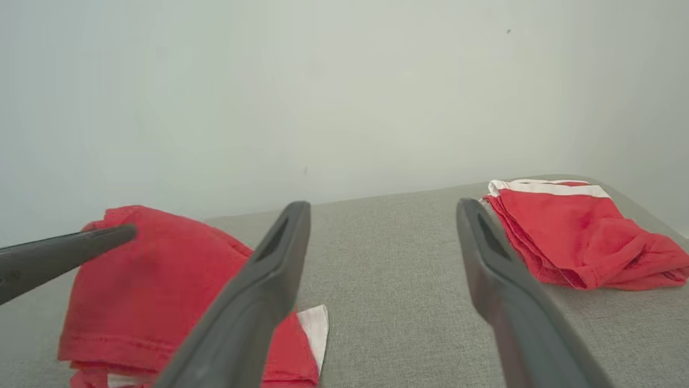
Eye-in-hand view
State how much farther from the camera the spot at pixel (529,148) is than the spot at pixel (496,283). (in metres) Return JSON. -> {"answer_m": 0.572}
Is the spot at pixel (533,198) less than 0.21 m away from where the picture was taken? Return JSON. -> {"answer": false}
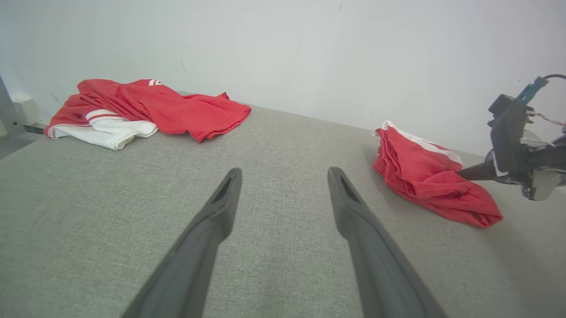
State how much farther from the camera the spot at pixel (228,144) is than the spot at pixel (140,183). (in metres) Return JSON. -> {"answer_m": 0.084}
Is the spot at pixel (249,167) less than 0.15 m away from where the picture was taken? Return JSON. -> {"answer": false}
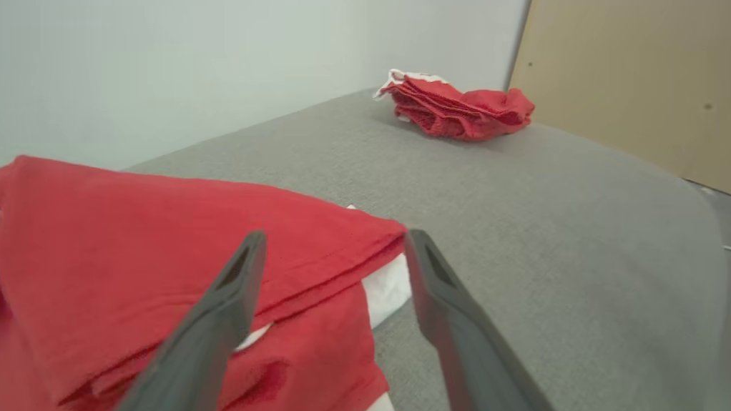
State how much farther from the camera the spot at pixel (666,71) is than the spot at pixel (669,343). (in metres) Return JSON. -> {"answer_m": 0.755}
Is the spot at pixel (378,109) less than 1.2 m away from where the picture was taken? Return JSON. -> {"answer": true}
